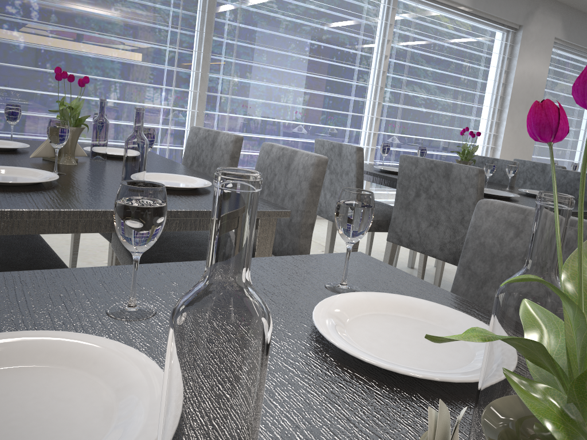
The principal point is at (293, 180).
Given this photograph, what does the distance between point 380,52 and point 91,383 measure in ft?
14.8

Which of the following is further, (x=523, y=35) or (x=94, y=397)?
(x=523, y=35)

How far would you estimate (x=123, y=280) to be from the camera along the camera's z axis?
63 cm

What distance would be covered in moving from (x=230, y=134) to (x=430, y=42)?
364cm

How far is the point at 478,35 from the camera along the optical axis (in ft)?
17.5

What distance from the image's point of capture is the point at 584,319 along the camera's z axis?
7.5 inches

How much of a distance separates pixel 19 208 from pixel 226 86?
3073 millimetres

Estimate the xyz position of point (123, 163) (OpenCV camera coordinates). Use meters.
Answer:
(-0.38, -0.04, 1.13)

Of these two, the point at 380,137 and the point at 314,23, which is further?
the point at 380,137

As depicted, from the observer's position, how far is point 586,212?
2011 mm

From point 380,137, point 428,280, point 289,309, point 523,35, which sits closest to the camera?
point 289,309

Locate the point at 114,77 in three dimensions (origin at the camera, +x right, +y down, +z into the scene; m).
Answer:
(-1.21, -0.70, 3.43)

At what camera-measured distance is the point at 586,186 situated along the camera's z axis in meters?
2.53

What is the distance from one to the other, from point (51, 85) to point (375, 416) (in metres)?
3.34

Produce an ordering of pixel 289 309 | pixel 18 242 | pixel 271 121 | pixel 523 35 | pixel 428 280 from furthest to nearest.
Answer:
pixel 523 35, pixel 271 121, pixel 428 280, pixel 18 242, pixel 289 309

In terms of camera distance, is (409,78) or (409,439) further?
(409,78)

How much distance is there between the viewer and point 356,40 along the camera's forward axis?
14.7 ft

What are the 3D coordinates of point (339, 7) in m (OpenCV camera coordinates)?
(0.39, -1.47, 4.32)

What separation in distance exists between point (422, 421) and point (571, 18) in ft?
21.9

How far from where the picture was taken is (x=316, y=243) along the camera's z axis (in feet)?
11.5

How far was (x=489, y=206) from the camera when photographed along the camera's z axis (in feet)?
2.89

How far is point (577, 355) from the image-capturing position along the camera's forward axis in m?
0.20

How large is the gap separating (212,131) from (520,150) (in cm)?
482
